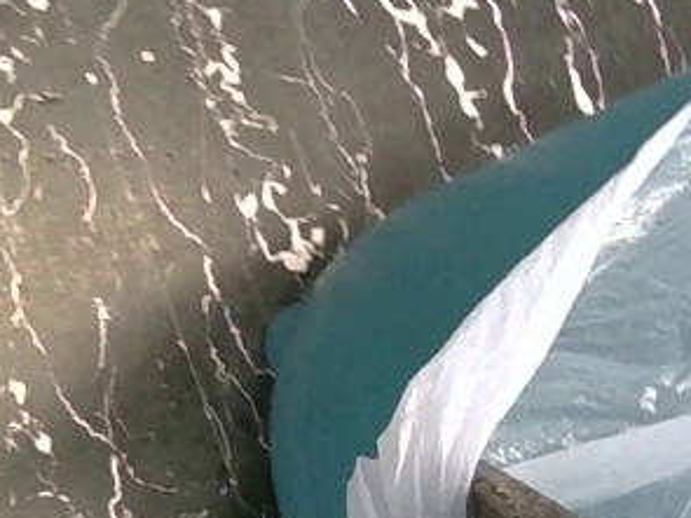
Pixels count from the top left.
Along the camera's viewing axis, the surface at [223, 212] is 42.2 cm out.
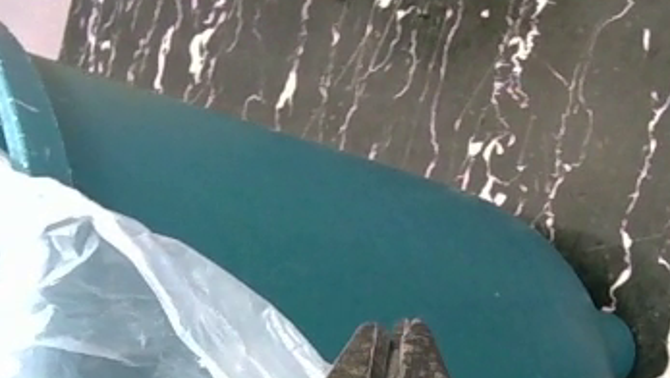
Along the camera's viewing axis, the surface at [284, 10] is 59.6 cm out.
